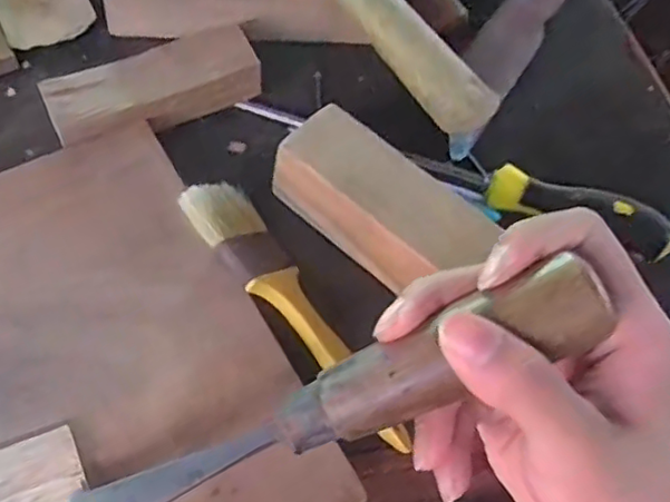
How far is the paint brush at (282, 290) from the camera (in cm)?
36.4
